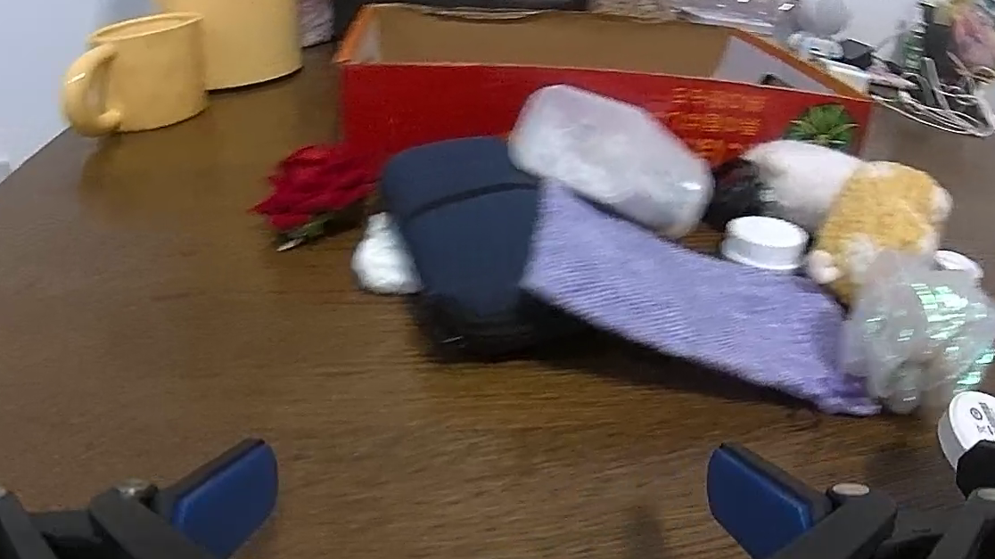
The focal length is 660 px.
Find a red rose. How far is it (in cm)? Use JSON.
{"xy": [316, 187], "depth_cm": 29.5}
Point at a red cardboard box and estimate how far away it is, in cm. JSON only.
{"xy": [448, 103], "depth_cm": 33.9}
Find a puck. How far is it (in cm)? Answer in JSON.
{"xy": [983, 423], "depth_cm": 15.7}
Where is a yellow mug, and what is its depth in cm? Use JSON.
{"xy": [142, 83], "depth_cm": 42.8}
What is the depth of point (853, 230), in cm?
26.4
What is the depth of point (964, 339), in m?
0.19
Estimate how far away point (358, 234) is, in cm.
31.7
